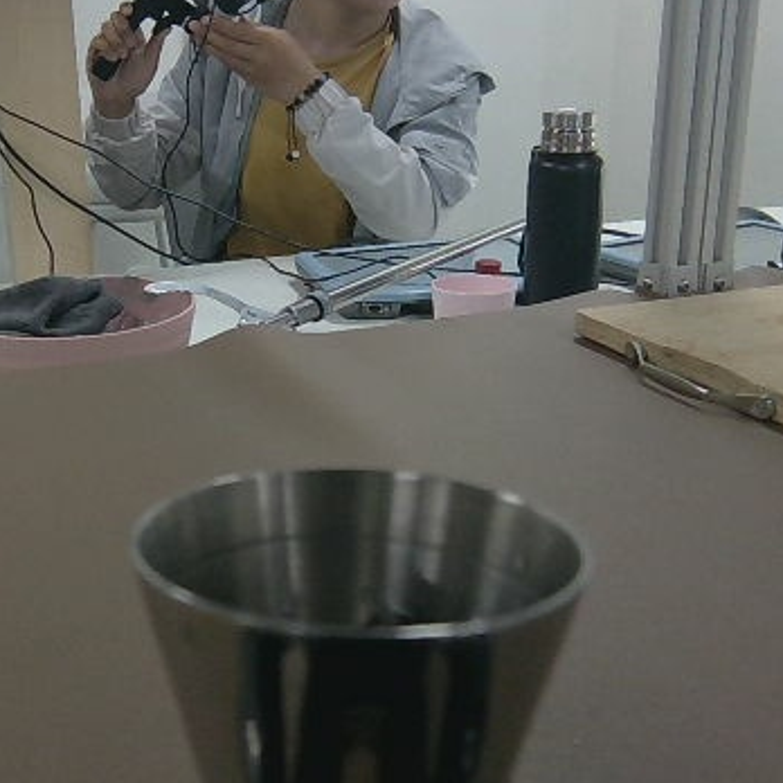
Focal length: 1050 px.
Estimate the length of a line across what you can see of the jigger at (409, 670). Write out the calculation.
Physical span ≈ 6.3 cm
Endpoints: (169, 670), (547, 670)
Span in pixels = 547 - 169 = 378 px
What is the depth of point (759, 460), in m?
0.514
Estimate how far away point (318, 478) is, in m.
0.220
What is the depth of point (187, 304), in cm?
86.5
